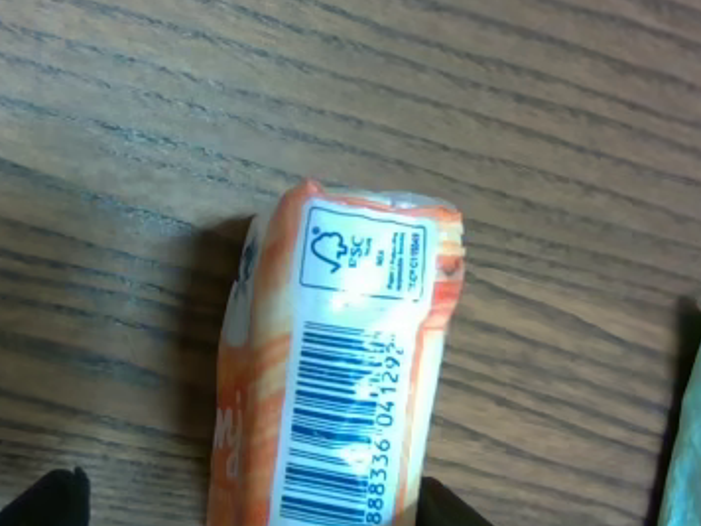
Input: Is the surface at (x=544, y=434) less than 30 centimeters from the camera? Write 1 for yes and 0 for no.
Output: 1
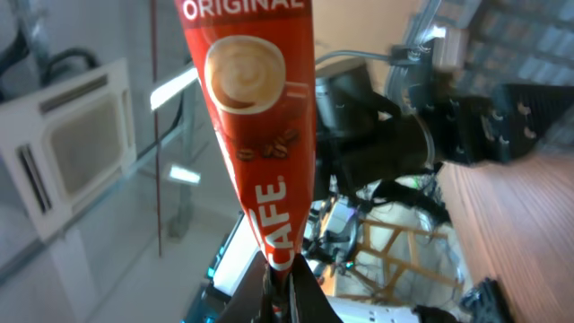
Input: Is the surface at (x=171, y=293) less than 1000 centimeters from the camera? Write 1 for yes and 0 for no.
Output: 1
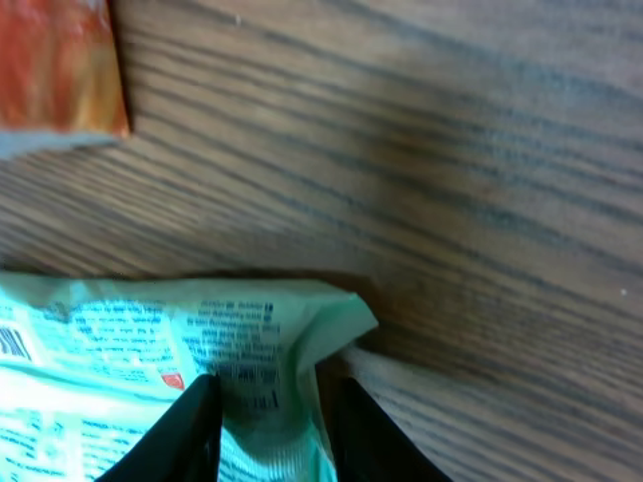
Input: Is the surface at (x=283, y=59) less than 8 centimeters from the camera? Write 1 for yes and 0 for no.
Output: 0
